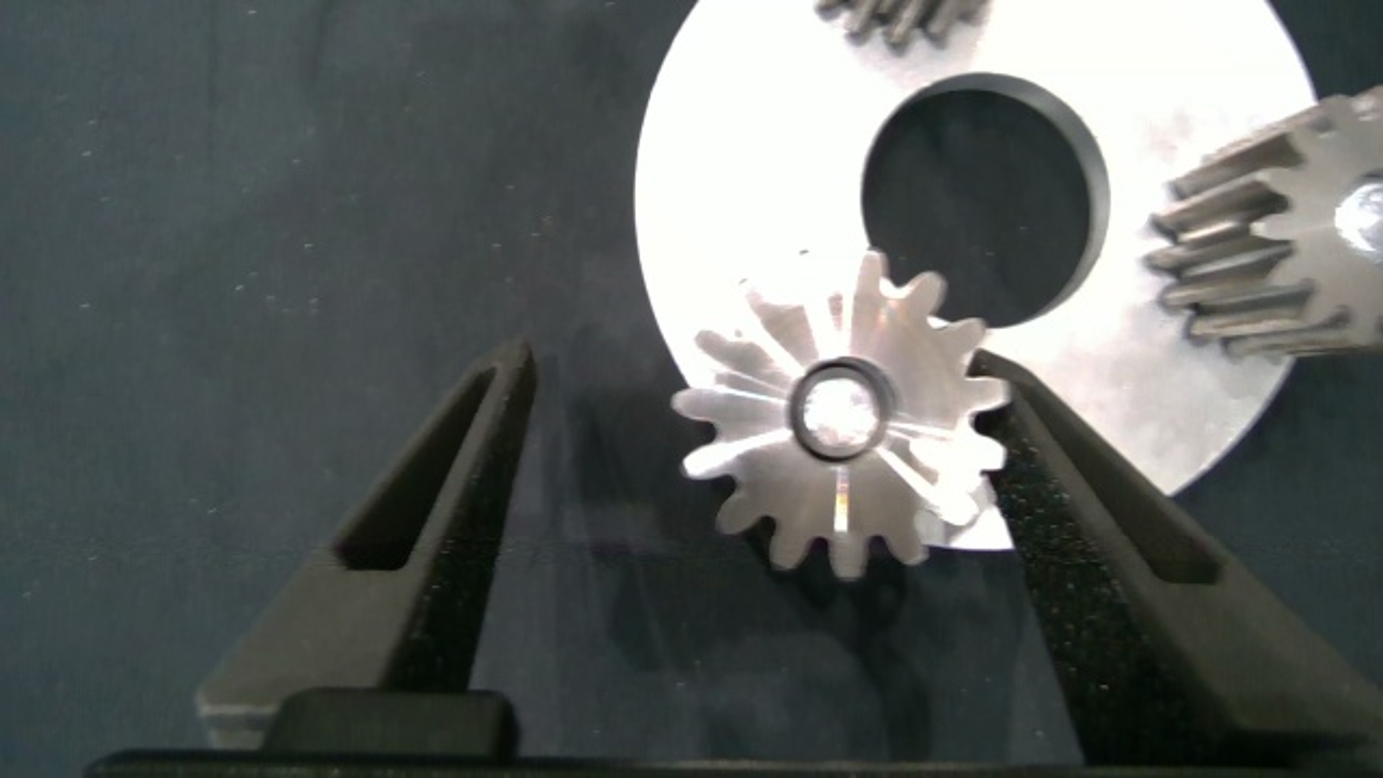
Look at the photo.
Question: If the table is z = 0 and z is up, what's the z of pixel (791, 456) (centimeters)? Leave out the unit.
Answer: 3.9

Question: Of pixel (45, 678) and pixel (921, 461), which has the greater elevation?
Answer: pixel (921, 461)

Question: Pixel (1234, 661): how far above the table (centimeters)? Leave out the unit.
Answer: 7.3

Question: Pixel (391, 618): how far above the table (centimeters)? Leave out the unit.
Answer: 6.9

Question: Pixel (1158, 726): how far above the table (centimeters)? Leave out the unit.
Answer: 7.0

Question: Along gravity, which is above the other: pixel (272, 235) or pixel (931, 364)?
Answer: pixel (931, 364)

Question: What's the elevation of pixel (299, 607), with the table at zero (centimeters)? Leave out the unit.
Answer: 6.7

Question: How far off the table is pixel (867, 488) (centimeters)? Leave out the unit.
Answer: 4.0

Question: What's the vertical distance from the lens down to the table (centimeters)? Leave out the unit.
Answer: 14.0

